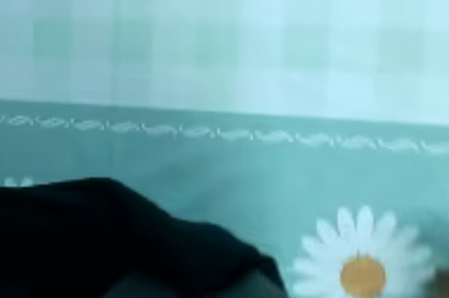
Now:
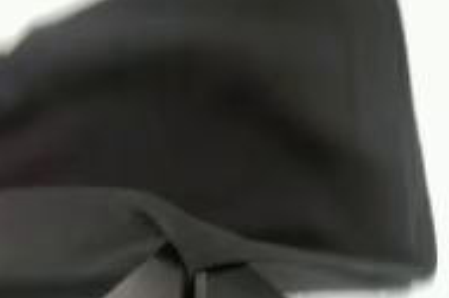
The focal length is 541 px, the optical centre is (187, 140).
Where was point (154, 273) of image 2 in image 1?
on the gripper
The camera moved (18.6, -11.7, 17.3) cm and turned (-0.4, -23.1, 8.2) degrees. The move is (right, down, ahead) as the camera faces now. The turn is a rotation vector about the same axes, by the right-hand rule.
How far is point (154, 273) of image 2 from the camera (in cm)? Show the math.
Same point in image 1: it moves with the camera, so can't triangulate
Depth by eye ≈ 15.2 cm
